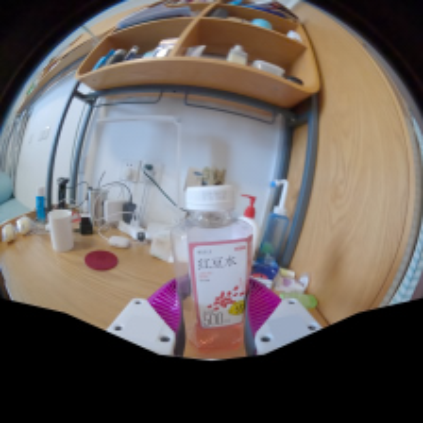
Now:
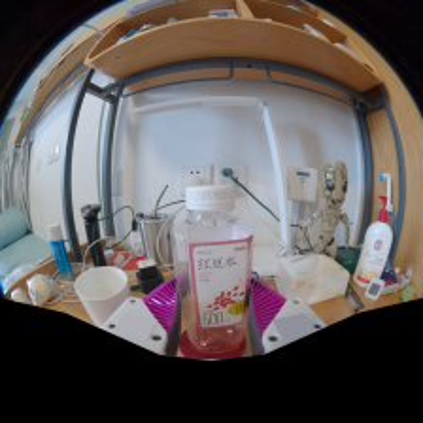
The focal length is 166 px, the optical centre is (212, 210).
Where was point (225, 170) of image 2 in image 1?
[148, 166]
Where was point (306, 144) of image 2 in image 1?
[214, 152]
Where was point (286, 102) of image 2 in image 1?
[207, 118]
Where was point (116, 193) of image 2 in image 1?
[81, 172]
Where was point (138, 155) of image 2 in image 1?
[99, 147]
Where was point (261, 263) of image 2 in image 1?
[155, 231]
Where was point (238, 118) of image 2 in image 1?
[166, 128]
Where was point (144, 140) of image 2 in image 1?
[104, 137]
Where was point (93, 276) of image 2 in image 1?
[57, 212]
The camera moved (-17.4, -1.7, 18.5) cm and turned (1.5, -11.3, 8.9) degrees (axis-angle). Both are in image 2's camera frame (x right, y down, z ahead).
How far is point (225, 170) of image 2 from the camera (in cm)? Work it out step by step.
In image 1: (148, 166)
Lens distortion: too large to triangulate
Depth by eye ≈ 40.5 cm
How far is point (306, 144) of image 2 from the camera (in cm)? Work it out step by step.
In image 1: (214, 152)
Lens distortion: too large to triangulate
Depth by eye ≈ 37.8 cm
